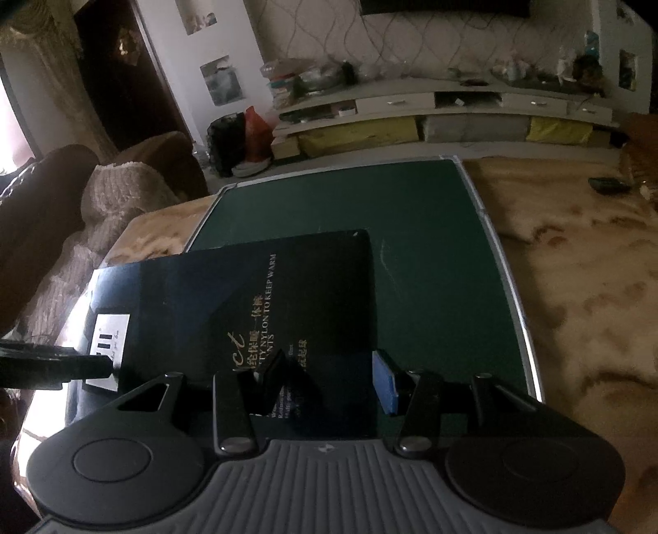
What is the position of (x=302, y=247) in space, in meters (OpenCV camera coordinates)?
(-0.013, -0.020, 0.174)

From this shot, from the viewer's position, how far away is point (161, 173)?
121.4cm

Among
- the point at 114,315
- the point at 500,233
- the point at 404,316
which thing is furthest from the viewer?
the point at 500,233

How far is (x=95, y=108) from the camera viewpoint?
176.1 cm

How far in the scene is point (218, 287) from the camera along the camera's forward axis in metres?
0.17

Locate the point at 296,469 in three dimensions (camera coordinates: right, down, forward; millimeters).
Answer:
(-5, 34, 49)

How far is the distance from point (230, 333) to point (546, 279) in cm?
40.1

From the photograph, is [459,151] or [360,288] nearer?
[360,288]

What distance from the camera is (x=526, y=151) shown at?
1.41 m

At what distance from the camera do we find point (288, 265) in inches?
6.74

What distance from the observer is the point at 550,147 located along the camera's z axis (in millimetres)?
1395

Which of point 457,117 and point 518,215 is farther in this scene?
point 457,117

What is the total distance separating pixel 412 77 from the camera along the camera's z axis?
1.55m

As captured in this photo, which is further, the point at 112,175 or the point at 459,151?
the point at 459,151

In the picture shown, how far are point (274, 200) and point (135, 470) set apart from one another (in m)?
0.60

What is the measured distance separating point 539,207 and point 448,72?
5.095 ft

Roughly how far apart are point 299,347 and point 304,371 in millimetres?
13

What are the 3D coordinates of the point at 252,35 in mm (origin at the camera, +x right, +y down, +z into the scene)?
(-460, -1539, 1412)

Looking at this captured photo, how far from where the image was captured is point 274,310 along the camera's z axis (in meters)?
0.16

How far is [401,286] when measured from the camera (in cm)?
38.5

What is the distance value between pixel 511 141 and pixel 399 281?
1.75 metres

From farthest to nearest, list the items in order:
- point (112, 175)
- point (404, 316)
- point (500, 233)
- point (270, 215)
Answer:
point (112, 175), point (270, 215), point (500, 233), point (404, 316)

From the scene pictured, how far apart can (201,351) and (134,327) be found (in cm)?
6.2
